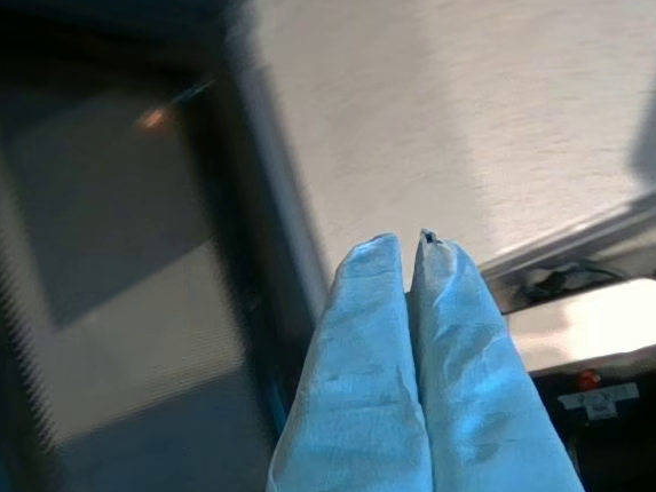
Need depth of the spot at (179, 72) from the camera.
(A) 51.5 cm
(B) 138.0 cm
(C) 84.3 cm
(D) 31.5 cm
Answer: A
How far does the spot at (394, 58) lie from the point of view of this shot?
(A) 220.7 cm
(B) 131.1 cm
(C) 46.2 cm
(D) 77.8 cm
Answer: C
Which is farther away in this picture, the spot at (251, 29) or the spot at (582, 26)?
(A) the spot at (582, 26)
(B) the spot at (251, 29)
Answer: B
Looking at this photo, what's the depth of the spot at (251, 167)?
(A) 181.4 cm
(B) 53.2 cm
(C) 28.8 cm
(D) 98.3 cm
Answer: B
